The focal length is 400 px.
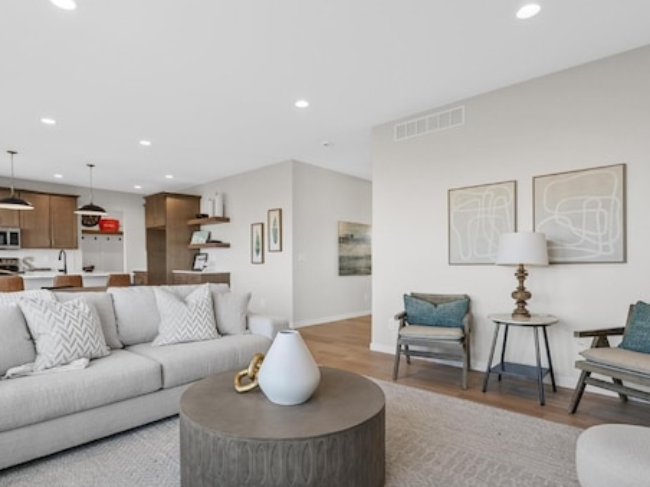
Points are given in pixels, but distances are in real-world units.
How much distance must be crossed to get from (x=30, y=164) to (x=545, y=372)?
7505mm

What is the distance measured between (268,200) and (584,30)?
4.68 metres

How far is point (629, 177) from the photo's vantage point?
10.6ft

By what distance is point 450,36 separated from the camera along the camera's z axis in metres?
2.94

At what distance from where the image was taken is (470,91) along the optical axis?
3.92 m

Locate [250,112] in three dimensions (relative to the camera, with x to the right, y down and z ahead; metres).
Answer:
(-0.81, -1.40, 4.28)

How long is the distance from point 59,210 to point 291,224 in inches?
190

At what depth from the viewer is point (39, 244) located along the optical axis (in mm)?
7200

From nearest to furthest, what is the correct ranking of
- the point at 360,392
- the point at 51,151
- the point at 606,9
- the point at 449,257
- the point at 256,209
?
the point at 360,392, the point at 606,9, the point at 449,257, the point at 51,151, the point at 256,209

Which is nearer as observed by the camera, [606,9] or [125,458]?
[125,458]

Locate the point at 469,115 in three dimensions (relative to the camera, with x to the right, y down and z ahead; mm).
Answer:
(1423, -1265, 4083)

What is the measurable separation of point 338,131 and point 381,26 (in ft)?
7.28

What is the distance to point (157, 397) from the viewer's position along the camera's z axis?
253 centimetres

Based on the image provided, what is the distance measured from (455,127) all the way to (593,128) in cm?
119

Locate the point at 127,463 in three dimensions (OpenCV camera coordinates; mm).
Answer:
(-1085, 1205, 2082)

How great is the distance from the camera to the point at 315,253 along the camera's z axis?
668cm

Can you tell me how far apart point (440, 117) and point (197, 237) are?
5.27 metres

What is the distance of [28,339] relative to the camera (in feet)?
7.68

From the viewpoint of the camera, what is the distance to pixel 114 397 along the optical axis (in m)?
2.29

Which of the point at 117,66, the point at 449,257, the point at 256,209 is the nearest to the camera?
the point at 117,66

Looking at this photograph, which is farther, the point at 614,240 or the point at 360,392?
the point at 614,240

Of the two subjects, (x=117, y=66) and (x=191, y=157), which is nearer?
(x=117, y=66)

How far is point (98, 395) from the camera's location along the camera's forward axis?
2223mm
